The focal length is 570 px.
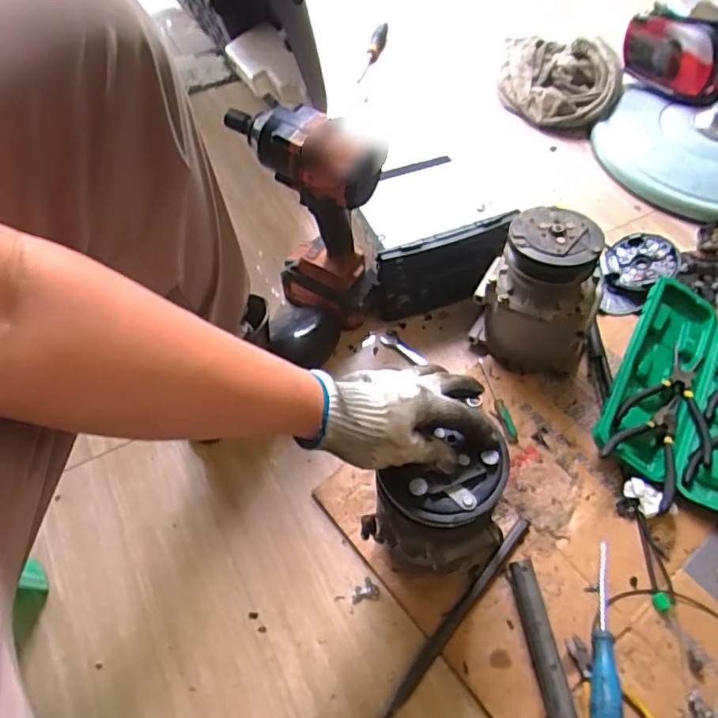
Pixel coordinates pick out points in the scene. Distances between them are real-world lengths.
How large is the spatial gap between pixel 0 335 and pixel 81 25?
0.588ft

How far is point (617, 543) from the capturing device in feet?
2.139

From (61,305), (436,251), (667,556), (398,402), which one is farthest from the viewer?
(436,251)

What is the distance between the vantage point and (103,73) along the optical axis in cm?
33.0

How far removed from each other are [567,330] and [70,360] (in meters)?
0.574

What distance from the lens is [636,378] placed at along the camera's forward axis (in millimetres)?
746

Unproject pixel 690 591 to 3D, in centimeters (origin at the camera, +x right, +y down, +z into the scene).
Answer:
(36.3, 25.5, 62.7)

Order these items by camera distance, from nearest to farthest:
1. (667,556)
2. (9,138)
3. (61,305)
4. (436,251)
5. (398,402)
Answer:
(61,305), (9,138), (398,402), (667,556), (436,251)

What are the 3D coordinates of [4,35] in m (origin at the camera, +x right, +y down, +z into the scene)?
(-0.194, -0.177, 0.314)

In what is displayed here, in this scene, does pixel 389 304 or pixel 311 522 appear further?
pixel 389 304

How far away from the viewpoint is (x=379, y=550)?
0.648 metres

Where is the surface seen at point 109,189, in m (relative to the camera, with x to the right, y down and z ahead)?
(-0.158, -0.108, 0.364)

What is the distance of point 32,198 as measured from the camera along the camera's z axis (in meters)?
0.355

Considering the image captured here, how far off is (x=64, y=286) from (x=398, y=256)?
51.4cm

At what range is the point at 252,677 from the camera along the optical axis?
0.586m

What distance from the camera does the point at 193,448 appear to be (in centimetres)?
73.5

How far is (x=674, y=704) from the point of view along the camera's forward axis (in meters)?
0.562

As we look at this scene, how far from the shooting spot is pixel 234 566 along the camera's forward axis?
64.8 cm

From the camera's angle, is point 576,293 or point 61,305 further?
point 576,293

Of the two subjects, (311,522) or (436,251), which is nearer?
(311,522)

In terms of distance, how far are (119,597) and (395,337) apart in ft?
1.570

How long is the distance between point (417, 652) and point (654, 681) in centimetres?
23.5

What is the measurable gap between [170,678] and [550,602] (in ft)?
1.332
